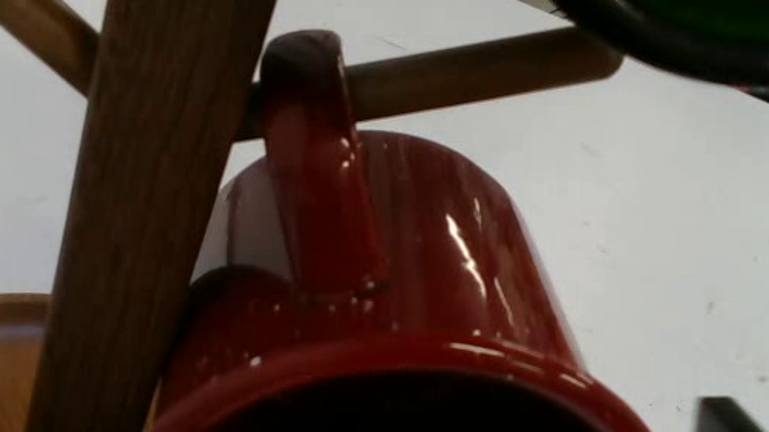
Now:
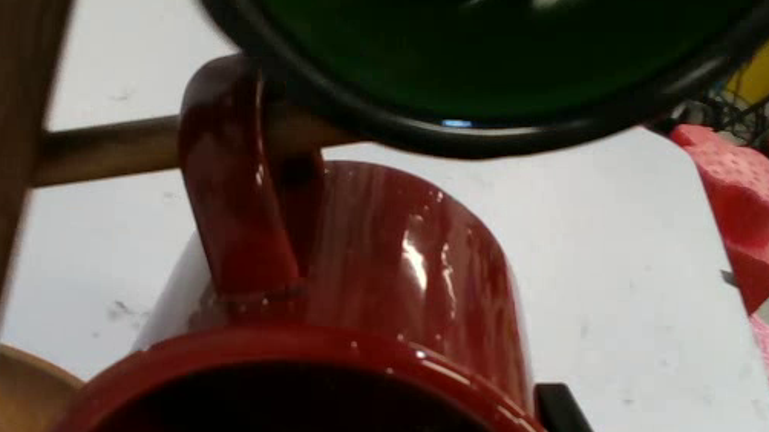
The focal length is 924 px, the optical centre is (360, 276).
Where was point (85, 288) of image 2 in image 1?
hidden
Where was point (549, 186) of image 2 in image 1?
[659, 157]
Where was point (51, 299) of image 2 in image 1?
hidden
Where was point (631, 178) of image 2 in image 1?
[743, 149]
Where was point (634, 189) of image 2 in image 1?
[747, 160]
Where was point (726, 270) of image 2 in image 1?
out of view
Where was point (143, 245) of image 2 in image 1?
hidden
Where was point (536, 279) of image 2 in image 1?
[655, 252]
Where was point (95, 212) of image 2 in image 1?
hidden
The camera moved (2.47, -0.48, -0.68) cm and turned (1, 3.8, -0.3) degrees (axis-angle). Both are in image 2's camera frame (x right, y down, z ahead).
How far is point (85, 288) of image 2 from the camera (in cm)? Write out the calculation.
Match in image 1: hidden, so can't triangulate
Depth by eye ≈ 35.4 cm
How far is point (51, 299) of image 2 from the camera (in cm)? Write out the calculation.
Match in image 1: hidden, so can't triangulate
Depth by eye ≈ 34.2 cm
